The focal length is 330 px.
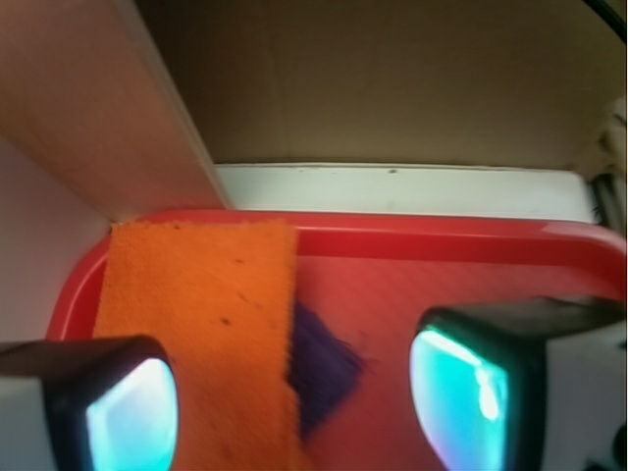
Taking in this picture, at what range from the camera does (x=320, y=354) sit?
0.137m

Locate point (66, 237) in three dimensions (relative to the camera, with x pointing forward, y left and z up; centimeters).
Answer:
(15.6, 11.6, 0.1)

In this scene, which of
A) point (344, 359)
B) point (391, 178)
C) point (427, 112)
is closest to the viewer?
point (344, 359)

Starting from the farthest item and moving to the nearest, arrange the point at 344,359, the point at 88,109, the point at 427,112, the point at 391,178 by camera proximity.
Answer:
1. the point at 391,178
2. the point at 427,112
3. the point at 344,359
4. the point at 88,109

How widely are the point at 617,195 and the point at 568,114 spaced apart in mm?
67

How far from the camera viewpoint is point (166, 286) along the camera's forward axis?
12.4 centimetres

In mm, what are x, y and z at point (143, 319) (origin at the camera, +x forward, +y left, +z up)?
(122, 59, -30)

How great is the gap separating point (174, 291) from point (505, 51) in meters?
0.167

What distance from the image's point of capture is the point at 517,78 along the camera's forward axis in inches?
5.45

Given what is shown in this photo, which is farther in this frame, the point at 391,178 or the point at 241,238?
the point at 391,178

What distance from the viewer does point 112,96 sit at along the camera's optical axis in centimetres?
10.1

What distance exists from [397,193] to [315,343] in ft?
0.339

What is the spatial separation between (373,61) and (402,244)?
8.6cm

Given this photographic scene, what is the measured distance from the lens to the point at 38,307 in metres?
0.139

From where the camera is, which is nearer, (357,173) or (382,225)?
(382,225)

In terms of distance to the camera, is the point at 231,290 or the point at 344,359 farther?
the point at 344,359

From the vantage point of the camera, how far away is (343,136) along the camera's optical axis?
7.08 inches

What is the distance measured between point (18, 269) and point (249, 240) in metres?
0.104

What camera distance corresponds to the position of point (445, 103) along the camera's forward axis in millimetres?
154

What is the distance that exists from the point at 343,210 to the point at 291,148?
48 mm

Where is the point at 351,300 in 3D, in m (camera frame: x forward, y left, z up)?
(0.164, -0.027, -0.031)

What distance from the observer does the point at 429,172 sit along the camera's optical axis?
19.6 centimetres

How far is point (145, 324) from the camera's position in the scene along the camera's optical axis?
12.1cm
